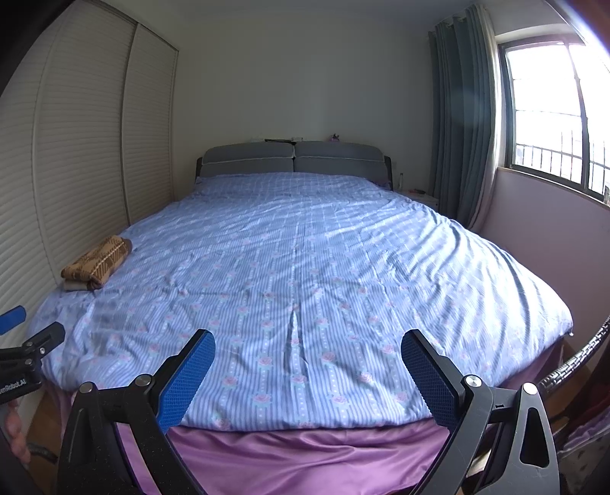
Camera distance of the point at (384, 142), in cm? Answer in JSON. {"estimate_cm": 218.3}
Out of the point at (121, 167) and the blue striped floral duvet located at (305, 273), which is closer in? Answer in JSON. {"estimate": "blue striped floral duvet located at (305, 273)"}
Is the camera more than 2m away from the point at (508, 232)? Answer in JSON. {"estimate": false}
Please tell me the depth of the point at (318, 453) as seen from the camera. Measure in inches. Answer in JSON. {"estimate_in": 8.3}
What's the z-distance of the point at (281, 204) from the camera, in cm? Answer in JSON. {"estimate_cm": 113.9}
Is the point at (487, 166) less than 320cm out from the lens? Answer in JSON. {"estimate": true}
